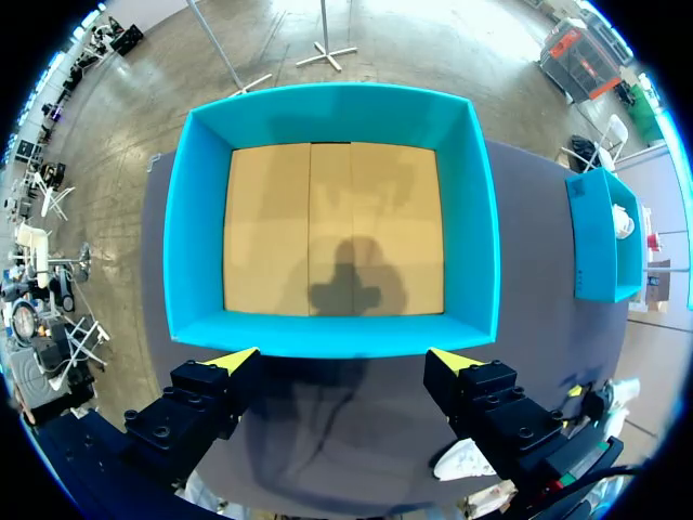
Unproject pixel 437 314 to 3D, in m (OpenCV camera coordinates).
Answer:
(0.147, 0.078, 0.335)

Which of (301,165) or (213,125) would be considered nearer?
(213,125)

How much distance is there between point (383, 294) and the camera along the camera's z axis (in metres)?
0.34

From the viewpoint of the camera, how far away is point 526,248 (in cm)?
34.6

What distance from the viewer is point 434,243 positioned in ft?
1.11

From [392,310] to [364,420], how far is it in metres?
0.21

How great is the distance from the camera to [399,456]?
0.34 meters

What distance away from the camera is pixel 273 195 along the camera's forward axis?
1.108ft

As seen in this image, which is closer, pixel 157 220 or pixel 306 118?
pixel 306 118

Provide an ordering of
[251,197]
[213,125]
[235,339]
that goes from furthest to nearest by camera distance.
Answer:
[251,197] > [213,125] > [235,339]

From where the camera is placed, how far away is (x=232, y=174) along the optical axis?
0.34 m

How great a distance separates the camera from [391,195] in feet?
1.11

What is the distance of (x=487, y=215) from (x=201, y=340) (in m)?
0.34

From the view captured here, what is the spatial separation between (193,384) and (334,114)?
322 mm

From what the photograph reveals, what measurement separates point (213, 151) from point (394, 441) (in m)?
0.60

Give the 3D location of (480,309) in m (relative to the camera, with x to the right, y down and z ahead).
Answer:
(0.160, 0.052, 0.234)

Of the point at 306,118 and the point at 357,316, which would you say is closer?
the point at 306,118

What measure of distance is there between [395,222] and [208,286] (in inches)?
11.70

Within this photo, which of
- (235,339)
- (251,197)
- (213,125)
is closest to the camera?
(235,339)

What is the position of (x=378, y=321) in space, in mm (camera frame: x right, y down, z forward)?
(47, 79, 314)

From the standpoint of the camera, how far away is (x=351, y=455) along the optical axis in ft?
1.12

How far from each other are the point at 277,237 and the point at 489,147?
0.44 meters

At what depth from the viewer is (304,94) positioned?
0.22 metres
